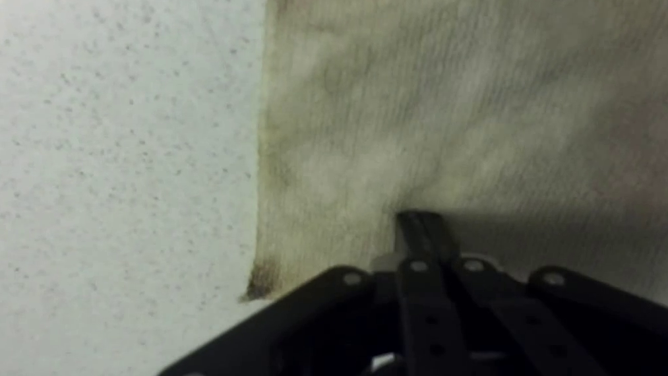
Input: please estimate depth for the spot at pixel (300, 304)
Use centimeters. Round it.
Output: About 11 centimeters
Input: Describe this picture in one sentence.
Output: A black robotic gripper is touching a stained, beige-grey cloth that lies on a pale, speckled surface.
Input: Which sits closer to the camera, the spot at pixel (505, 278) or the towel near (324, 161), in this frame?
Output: The spot at pixel (505, 278)
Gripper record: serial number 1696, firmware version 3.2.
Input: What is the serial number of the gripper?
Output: The gripper's serial number is 1696.
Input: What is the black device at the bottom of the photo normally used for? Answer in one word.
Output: Gripping
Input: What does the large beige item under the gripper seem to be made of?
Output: Woven or knitted fabric
